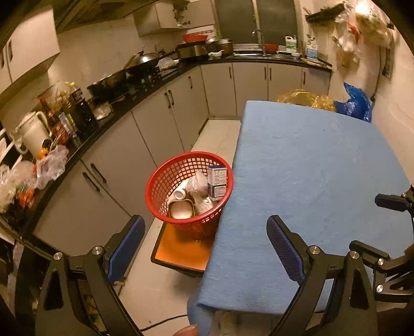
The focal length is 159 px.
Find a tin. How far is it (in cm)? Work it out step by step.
Location: (181, 208)
Edges: (168, 209), (193, 208)
Apparent size = √((193 − 168)² + (209 − 208)²) = 25 px
True size ≈ 6.5 cm
Distance = focal length × true size / apparent size = 159 × 6.5 / 25 = 41.3 cm
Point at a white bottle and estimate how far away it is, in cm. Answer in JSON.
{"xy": [181, 190], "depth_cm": 37.4}
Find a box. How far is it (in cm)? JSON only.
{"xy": [217, 182], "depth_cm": 35.8}
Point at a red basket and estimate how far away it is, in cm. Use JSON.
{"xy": [155, 186], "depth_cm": 39.2}
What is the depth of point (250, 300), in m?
0.177
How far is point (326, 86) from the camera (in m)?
1.136
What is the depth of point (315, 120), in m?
0.472
